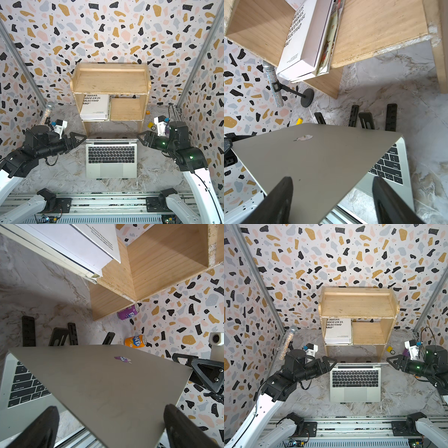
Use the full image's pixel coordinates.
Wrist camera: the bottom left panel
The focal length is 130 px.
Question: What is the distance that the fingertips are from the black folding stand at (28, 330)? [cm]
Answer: approx 34.2 cm

